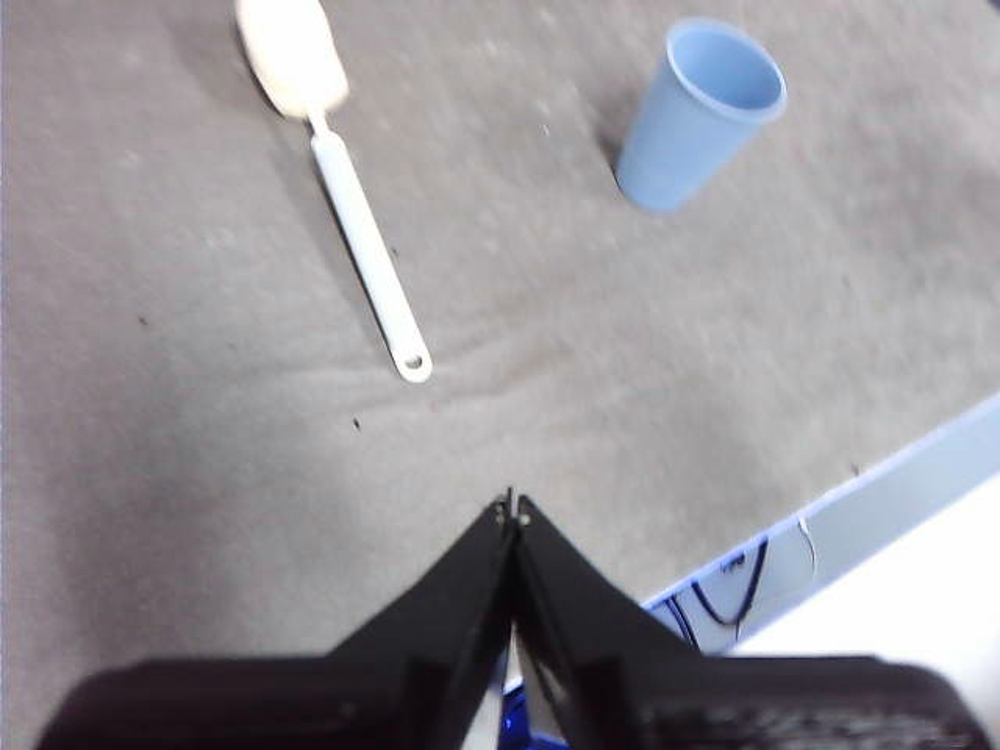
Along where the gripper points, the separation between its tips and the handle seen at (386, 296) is 28 cm.
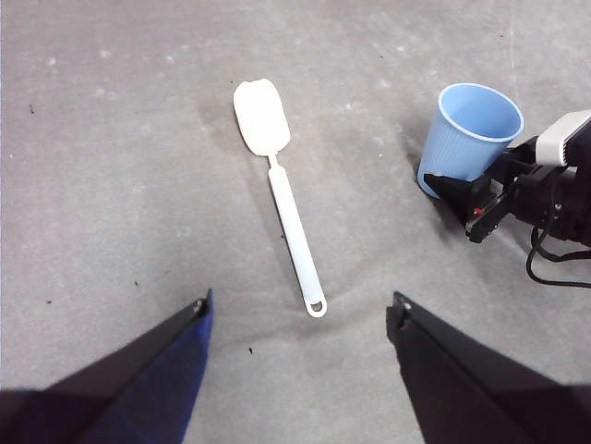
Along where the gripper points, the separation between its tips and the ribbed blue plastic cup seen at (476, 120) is 34 cm.
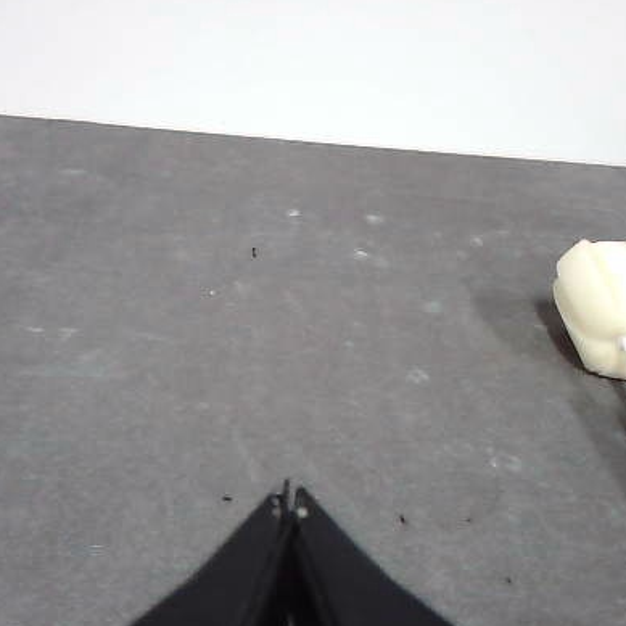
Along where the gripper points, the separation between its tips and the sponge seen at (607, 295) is 27 cm.
